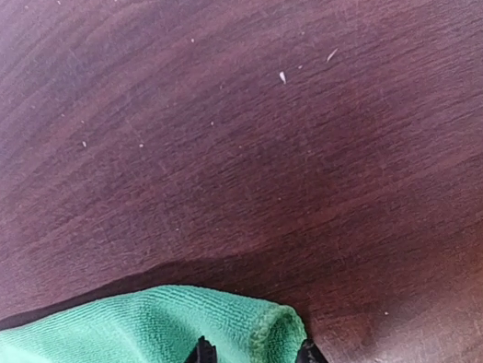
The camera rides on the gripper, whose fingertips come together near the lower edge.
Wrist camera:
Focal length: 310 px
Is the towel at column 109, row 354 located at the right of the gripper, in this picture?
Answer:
Nope
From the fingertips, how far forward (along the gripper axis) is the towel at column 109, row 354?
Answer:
2.2 centimetres
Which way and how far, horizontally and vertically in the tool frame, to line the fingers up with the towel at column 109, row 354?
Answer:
7.1 centimetres left, then 4.0 centimetres down
